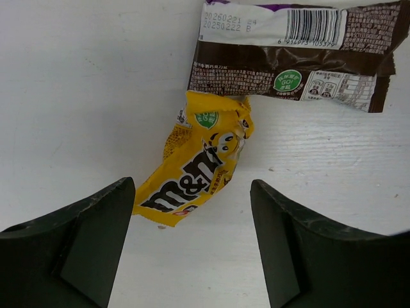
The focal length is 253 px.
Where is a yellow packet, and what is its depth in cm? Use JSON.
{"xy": [198, 170], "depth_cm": 16.5}
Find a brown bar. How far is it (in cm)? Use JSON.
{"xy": [282, 51], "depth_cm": 13.9}
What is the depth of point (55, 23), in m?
0.168
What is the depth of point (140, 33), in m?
0.164
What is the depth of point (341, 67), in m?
0.141
